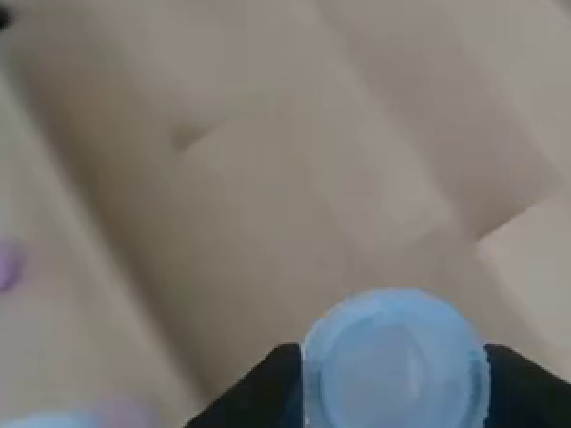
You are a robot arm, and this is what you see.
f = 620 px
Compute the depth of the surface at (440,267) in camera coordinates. 0.274 meters.
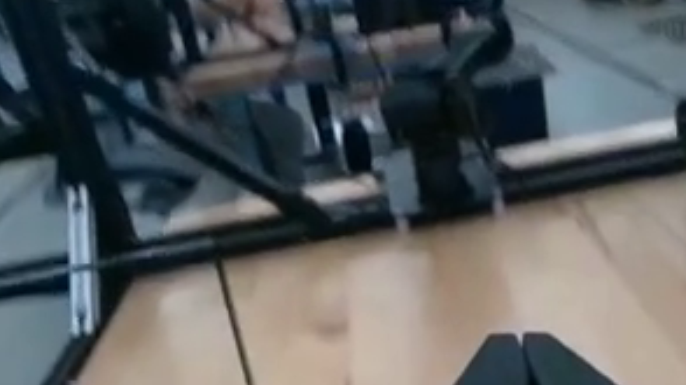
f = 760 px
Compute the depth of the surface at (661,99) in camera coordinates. 3.166 meters.
